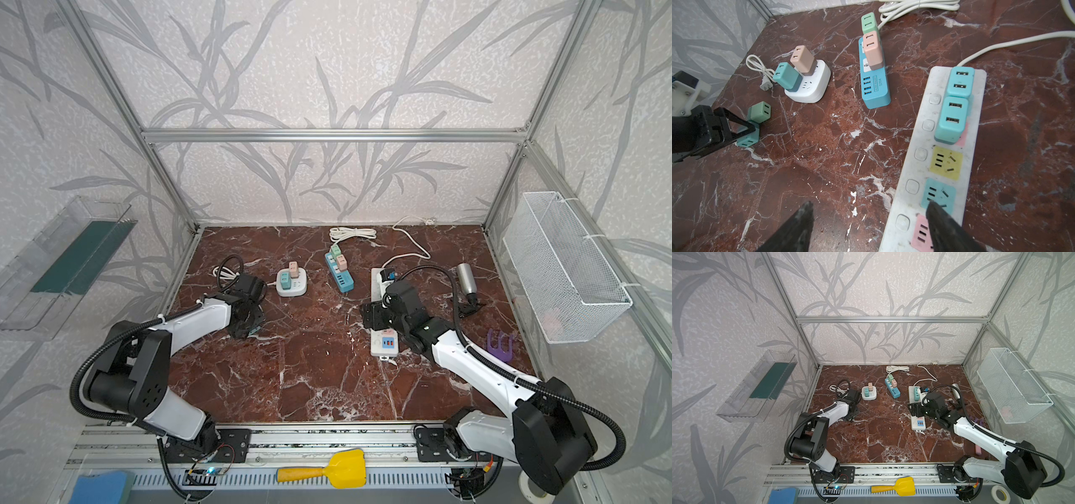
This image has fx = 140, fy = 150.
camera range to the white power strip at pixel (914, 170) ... 193 mm
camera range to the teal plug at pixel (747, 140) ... 332 mm
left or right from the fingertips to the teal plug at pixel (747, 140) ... left
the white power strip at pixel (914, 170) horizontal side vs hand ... right
